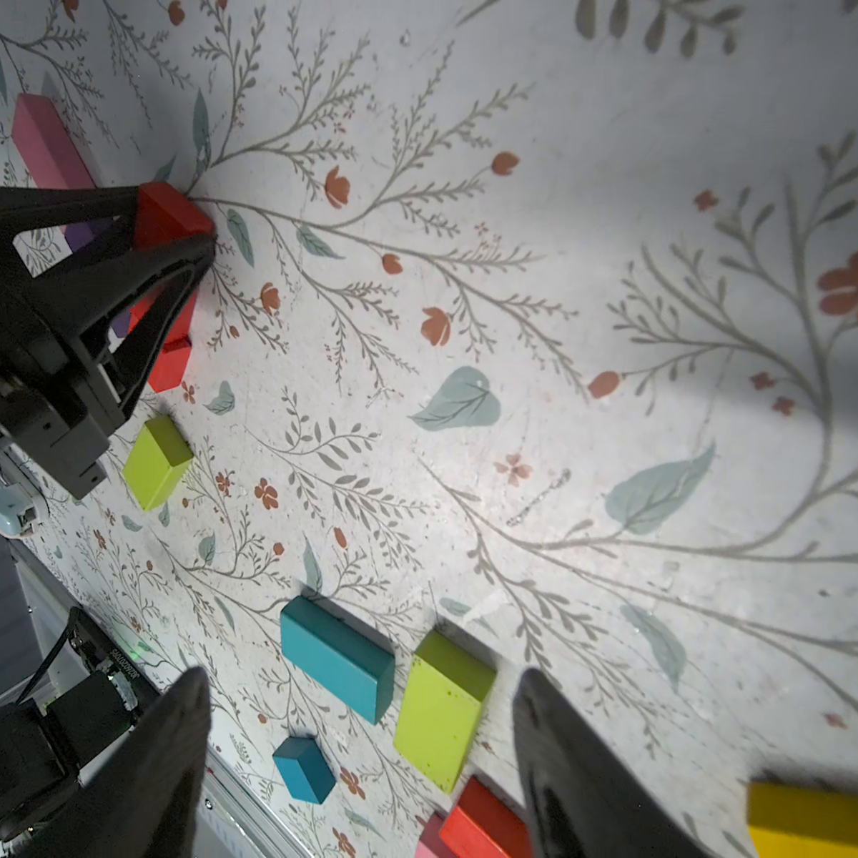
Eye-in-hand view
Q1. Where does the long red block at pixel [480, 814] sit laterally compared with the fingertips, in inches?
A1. Right 1.8 in

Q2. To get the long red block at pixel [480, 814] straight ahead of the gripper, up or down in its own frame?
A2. Down

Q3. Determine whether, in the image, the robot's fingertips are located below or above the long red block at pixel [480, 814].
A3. Above

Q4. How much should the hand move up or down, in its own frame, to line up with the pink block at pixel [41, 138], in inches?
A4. Up 3.9 in

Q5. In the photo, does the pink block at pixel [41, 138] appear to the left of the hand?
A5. Yes

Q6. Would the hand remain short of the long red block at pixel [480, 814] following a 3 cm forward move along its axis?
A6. Yes

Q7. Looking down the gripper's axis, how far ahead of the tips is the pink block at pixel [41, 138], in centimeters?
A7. 21.4 cm

